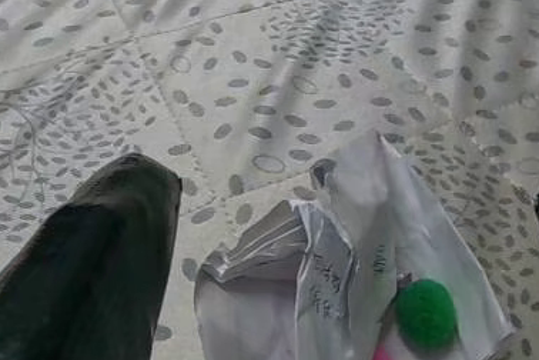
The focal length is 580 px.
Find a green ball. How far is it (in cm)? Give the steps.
Position in the image: (425, 310)
Endpoints: (416, 282), (436, 349)
Size in pixels = √((436 - 416)² + (349 - 282)²) = 70 px
Physical size ≈ 2.0 cm
Depth = focal length · physical size / size in pixels = 580 · 2.0 / 70 = 16.6 cm
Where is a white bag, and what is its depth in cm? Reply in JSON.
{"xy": [277, 342], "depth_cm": 16.0}
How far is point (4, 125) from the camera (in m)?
0.227
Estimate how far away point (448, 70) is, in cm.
25.8
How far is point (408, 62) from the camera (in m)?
0.261
